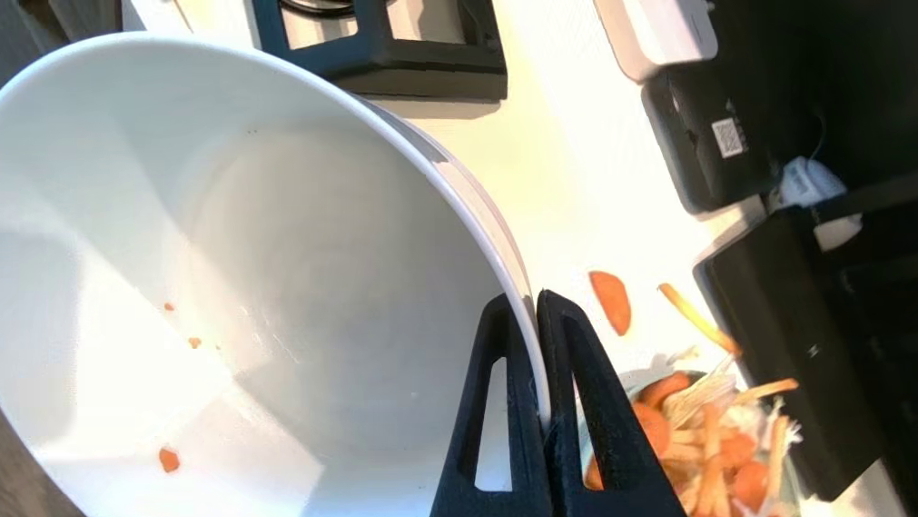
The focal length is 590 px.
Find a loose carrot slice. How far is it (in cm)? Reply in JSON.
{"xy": [612, 303], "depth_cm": 37.4}
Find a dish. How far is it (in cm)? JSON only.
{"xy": [221, 318], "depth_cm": 17.6}
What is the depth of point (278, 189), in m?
0.15
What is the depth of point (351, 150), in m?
0.14
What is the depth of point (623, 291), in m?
0.38
